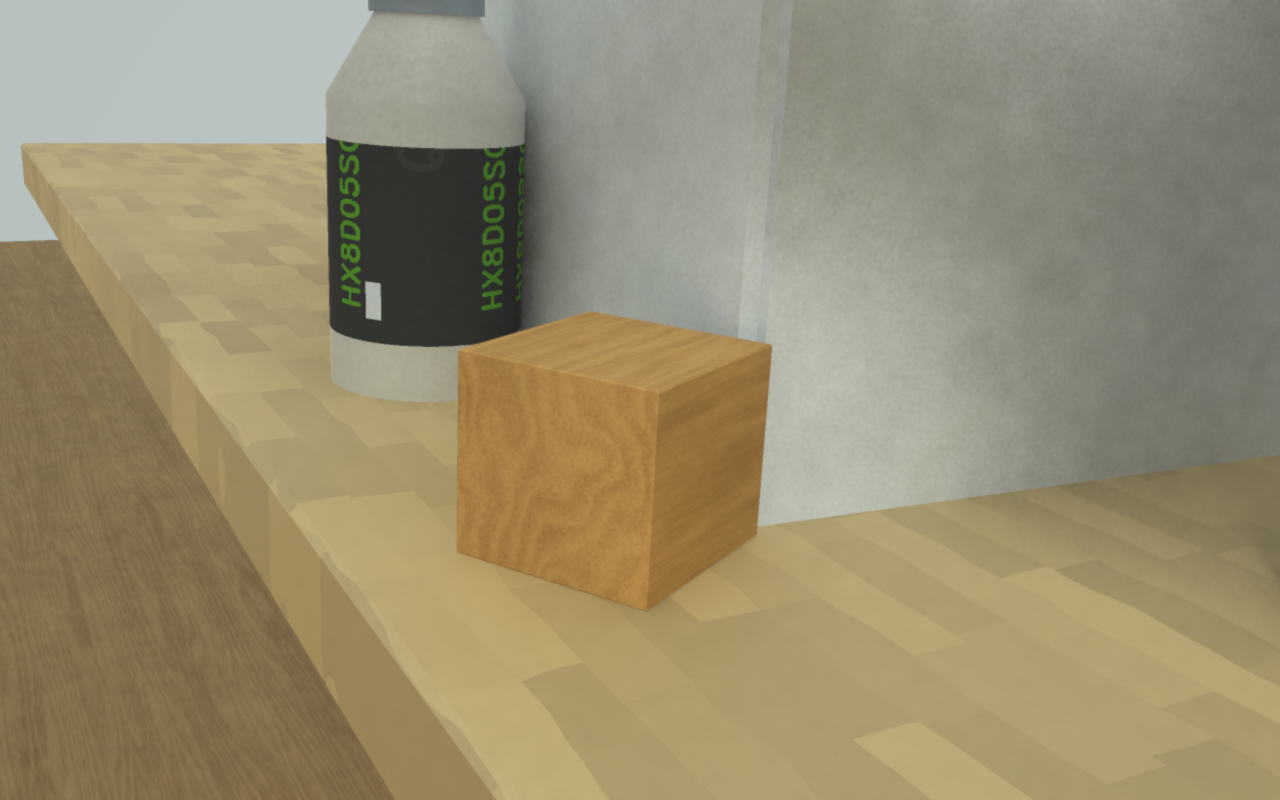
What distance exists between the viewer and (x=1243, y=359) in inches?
12.17

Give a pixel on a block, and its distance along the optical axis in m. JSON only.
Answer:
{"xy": [610, 453], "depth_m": 0.215}

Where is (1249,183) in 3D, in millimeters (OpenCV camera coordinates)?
(142, -50, 293)

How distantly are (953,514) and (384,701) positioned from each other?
0.13 meters

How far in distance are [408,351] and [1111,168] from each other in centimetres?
17.6

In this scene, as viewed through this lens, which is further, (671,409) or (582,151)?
(582,151)

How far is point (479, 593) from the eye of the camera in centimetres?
22.3

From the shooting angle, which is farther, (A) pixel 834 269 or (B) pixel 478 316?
(B) pixel 478 316

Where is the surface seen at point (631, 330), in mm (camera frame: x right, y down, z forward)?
(-2, -14, 248)

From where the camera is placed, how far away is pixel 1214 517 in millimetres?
278

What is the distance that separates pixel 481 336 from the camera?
33.4cm

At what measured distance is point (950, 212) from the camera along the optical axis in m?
0.26

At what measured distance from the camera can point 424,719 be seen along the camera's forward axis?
191mm

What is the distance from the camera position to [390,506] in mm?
260

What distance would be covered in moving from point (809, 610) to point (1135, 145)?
0.13m

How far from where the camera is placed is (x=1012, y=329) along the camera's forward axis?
0.27 m

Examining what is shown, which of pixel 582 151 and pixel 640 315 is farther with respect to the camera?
pixel 582 151

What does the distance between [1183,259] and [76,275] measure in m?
3.91
